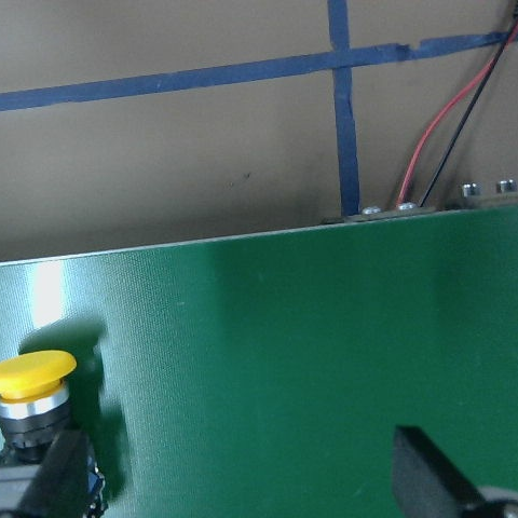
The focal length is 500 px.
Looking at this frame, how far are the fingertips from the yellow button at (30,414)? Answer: 9.6cm.
